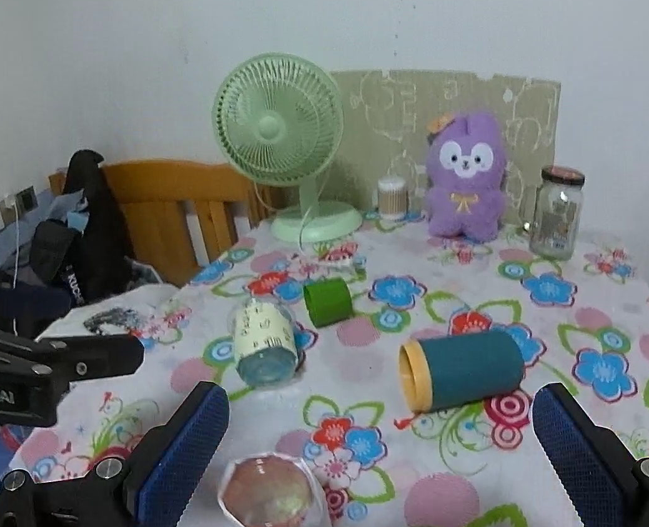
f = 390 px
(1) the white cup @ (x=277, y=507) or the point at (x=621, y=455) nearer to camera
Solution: Of the two, the white cup @ (x=277, y=507) and the point at (x=621, y=455), the one nearest the camera is the point at (x=621, y=455).
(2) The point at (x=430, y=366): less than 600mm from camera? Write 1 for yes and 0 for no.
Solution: 1
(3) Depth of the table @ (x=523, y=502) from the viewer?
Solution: From where the picture was taken, the table @ (x=523, y=502) is about 225mm away.
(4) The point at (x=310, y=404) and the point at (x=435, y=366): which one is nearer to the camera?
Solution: Between the point at (x=310, y=404) and the point at (x=435, y=366), the one that comes first in depth is the point at (x=435, y=366).
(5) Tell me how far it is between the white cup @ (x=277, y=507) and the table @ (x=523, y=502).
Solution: The white cup @ (x=277, y=507) and the table @ (x=523, y=502) sit about 187mm from each other.
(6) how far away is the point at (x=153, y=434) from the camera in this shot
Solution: The point at (x=153, y=434) has a depth from the camera of 84mm.
